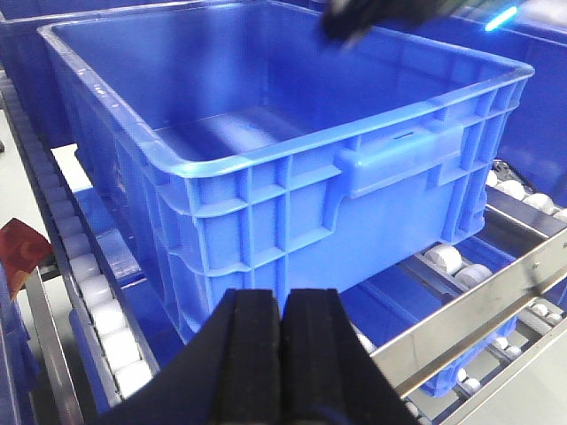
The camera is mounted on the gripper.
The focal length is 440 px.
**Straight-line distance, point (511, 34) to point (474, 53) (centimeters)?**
15.6 cm

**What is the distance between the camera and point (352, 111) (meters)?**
0.551 m

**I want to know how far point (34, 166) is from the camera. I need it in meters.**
0.556 m

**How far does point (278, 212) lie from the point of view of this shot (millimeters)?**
273 mm

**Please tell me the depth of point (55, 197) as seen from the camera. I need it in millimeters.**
508 mm

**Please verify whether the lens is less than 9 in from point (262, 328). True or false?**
True

